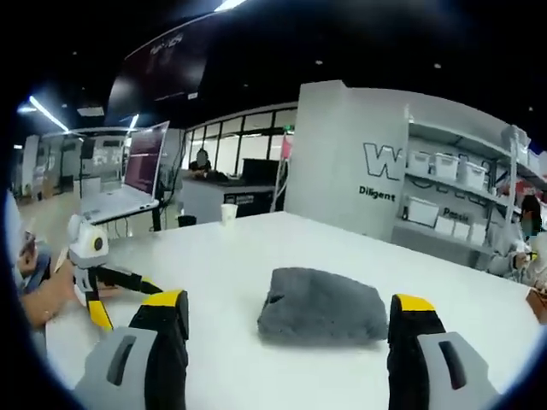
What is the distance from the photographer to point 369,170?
2279 mm

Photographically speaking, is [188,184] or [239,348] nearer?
[239,348]

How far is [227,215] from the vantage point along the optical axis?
2.393 ft

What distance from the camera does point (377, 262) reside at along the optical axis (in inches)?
22.40

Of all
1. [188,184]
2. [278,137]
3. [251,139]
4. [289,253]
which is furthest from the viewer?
[251,139]

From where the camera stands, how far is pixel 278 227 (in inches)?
32.51

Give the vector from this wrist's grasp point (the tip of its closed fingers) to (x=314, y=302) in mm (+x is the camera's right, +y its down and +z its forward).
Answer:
(34, 78, 117)

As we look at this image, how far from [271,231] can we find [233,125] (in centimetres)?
461.4

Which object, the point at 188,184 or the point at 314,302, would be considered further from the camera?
the point at 188,184

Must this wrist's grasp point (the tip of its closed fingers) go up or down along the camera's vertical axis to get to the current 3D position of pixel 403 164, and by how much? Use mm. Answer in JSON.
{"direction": "up", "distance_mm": 551}

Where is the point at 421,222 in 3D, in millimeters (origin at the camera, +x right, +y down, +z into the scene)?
(1584, 103, 1638)

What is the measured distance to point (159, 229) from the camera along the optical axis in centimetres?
59.9

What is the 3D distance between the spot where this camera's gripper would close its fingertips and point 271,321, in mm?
144

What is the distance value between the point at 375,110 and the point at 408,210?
1493 mm

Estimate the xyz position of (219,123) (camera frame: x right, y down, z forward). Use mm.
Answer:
(-1959, -2740, 4761)

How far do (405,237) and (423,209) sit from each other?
1.585 feet

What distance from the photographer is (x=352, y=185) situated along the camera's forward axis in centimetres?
244.2

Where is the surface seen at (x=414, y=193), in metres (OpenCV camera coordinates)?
(1.728, -0.267, 1.943)

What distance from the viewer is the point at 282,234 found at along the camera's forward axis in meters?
0.745

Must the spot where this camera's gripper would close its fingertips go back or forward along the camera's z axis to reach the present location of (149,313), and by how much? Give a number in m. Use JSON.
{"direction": "back", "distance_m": 0.069}

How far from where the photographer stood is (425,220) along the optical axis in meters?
1.611

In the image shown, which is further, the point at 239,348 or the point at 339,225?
the point at 339,225

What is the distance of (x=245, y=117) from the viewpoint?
4143mm

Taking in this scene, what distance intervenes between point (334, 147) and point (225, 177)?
67.08 inches

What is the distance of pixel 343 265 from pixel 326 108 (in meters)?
2.607

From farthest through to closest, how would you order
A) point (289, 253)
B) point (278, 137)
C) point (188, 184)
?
point (278, 137) > point (188, 184) > point (289, 253)

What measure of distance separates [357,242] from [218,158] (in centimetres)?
501.8
